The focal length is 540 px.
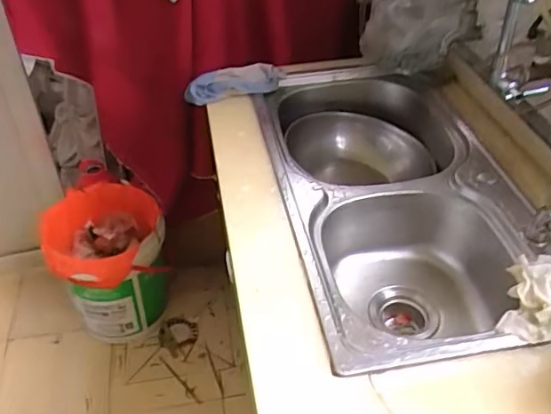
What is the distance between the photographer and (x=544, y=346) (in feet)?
2.152

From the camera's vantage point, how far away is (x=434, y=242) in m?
0.940

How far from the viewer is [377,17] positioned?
117.1 cm

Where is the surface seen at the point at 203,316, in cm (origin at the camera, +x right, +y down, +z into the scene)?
(-22.2, 33.6, 165.2)

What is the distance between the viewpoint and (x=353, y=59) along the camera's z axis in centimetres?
125.4

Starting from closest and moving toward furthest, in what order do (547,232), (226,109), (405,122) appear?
(547,232) < (226,109) < (405,122)

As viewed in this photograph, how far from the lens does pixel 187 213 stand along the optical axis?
168.2 centimetres

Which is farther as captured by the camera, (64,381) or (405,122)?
(64,381)

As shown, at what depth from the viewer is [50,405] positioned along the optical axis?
4.671 ft

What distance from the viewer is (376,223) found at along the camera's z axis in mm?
941

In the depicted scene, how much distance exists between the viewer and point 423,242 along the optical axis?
37.14 inches

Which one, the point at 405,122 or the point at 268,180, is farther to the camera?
the point at 405,122

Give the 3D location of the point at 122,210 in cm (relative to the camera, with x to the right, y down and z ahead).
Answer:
(-45.0, 1.2, 157.8)

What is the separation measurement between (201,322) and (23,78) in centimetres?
83.9

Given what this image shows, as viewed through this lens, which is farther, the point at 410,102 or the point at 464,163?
the point at 410,102

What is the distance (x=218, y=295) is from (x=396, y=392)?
1112 mm

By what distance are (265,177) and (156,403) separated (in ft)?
2.734

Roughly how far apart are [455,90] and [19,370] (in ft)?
4.434

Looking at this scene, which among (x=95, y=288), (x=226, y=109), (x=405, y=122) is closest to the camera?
(x=226, y=109)

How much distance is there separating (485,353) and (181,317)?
3.747ft

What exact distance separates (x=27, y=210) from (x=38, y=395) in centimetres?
52.3

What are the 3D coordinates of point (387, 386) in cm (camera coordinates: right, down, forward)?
(12.9, 20.6, 62.0)

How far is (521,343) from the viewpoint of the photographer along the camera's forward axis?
65.7 centimetres
